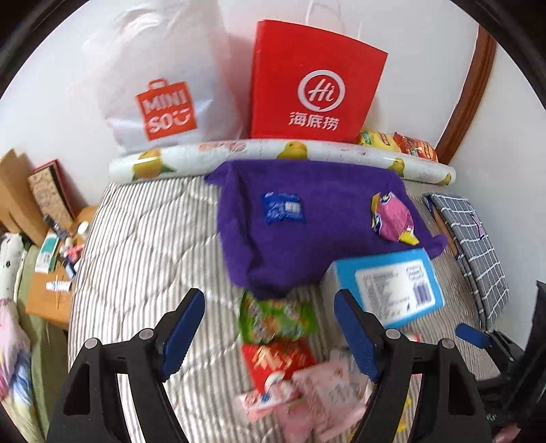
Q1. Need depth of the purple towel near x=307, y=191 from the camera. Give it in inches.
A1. ~13.6 in

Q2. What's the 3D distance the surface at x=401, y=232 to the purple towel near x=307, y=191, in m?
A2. ~0.168 m

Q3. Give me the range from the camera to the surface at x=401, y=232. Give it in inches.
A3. ~10.1 in

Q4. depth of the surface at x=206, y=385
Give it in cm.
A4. ~17.2 cm

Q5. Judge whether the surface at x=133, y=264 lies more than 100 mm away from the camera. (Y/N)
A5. Y

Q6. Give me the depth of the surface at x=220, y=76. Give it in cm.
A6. ~23.7 cm

